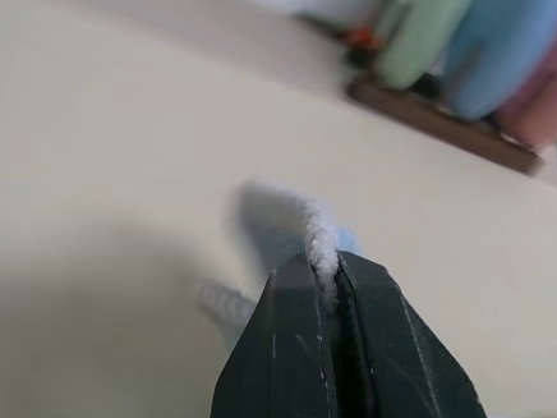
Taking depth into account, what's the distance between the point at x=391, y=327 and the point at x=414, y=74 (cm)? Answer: 42.5 cm
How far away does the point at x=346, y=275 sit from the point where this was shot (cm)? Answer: 8.1 cm
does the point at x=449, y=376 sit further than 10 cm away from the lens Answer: No
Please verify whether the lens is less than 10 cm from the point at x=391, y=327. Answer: Yes
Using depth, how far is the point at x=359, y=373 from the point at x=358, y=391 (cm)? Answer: 0.2 cm
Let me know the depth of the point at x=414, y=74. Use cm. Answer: 45.7 cm
